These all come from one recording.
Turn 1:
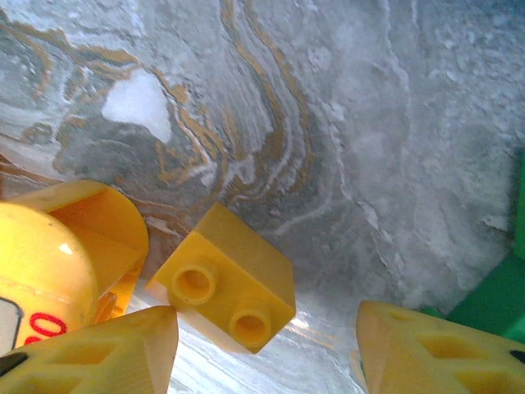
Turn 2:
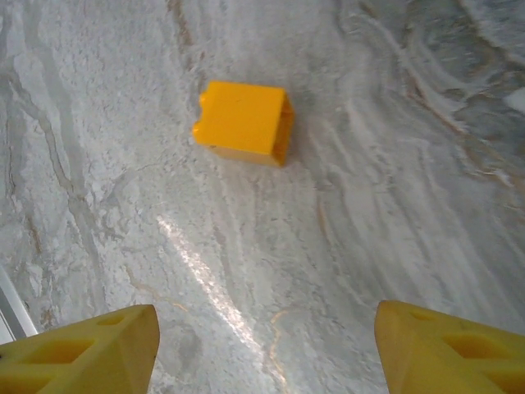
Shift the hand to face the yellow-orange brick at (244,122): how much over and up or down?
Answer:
left 0.010 m, up 0.040 m
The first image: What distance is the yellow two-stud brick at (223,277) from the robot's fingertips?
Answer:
0.025 m
